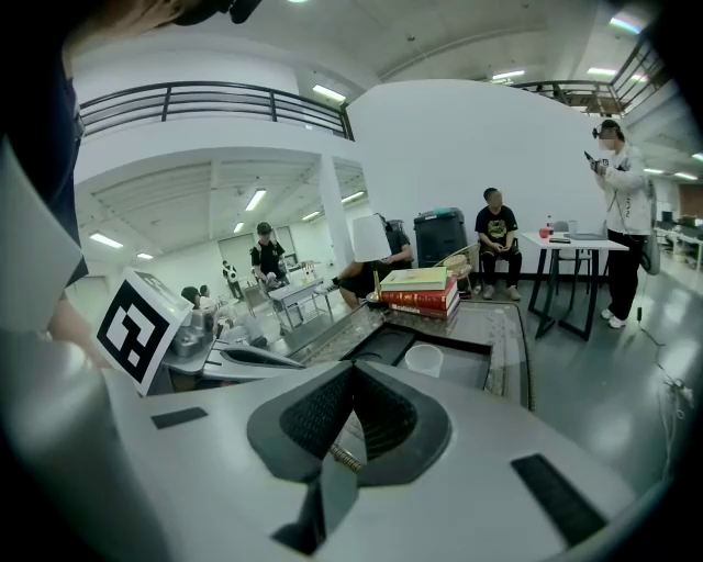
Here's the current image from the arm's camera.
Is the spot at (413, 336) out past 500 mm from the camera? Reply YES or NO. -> NO.
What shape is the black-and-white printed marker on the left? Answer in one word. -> Square
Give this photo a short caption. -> Gripper's view of a busy indoor workspace
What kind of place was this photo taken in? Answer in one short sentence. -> It was taken in a large indoor room with white walls and a railed upper level.
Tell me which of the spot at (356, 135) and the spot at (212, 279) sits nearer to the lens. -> spot at (356, 135)
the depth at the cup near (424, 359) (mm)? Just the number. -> 291
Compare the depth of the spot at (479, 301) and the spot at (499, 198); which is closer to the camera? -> spot at (479, 301)
